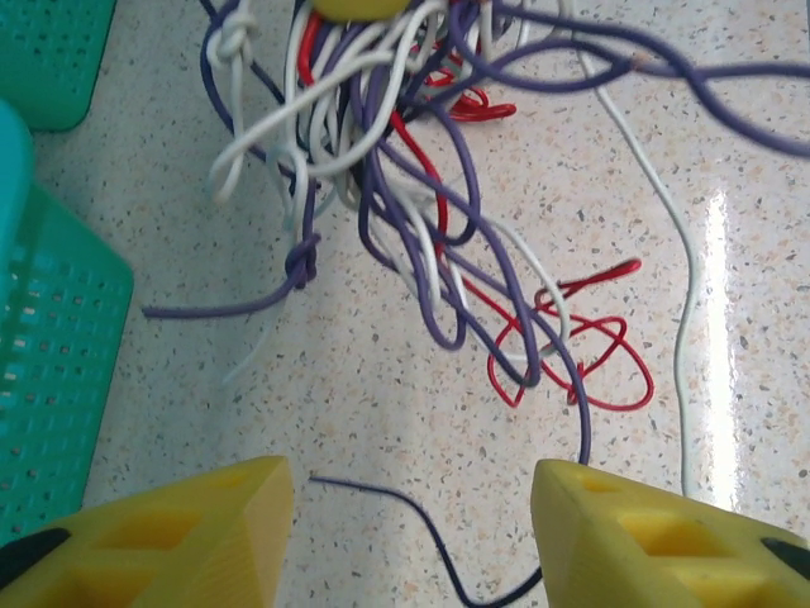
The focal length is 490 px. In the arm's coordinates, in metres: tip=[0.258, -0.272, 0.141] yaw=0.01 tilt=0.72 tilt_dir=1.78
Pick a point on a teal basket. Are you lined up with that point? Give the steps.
Teal basket: at (66, 288)
Spot straight below the gripper: (465, 446)
Error right in the image ≈ -0.160 m
Error up in the image ≈ 0.065 m
Image right, in the arm's axes = (cos(yaw), sin(yaw)) = (cos(0.01), sin(0.01)) = (1.000, 0.010)
Image up, in the arm's axes = (-sin(yaw), cos(yaw)) = (-0.010, 1.000)
Move = error right × image right + error up × image up = -0.160 × (1.000, 0.010) + 0.065 × (-0.010, 1.000) = (-0.161, 0.063) m
Goal = tip + move = (0.258, -0.272) + (-0.161, 0.063) = (0.097, -0.209) m
Distance to move = √((-0.161)² + 0.063²) = 0.173 m
Lined up (within 0.02 m)? 0.173 ≥ 0.02, so no
